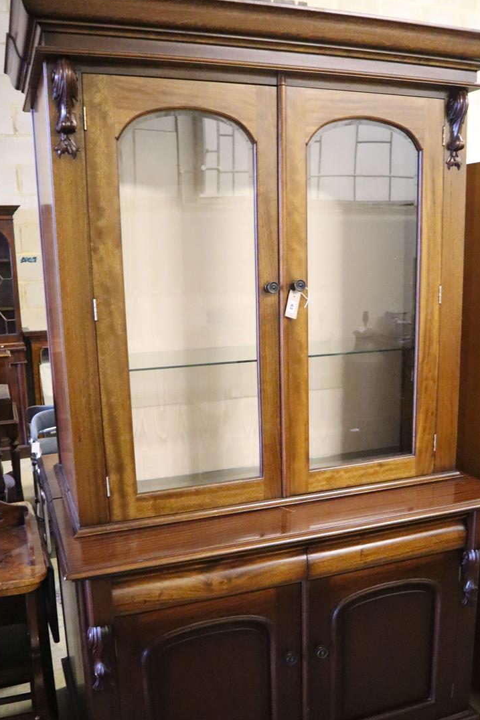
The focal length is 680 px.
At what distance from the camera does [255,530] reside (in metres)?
1.71

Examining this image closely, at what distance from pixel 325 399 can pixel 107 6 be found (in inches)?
42.4

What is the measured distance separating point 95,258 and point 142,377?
1.02 feet

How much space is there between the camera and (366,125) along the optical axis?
1.83 metres

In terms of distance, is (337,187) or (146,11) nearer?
(146,11)

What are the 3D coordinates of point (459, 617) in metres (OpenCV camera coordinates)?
(0.66, 0.77, 1.97)

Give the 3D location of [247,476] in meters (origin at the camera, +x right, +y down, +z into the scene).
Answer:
(0.02, 0.32, 1.82)

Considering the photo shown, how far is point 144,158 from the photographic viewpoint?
165cm

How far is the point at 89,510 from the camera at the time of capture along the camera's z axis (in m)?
1.68

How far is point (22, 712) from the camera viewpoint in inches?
81.5

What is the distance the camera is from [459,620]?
1966 mm

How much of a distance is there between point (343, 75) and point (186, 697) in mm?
1629

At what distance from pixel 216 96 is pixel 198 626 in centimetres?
129

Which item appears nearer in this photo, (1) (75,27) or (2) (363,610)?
(1) (75,27)

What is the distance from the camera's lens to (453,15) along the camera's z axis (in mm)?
5129

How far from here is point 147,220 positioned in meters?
1.69

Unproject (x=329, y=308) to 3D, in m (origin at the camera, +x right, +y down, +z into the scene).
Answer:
(0.25, -0.14, 1.89)

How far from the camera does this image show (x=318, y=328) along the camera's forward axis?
6.13 feet

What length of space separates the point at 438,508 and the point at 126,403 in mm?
892

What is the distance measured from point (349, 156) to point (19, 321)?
375 centimetres

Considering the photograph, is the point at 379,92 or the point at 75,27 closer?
the point at 75,27
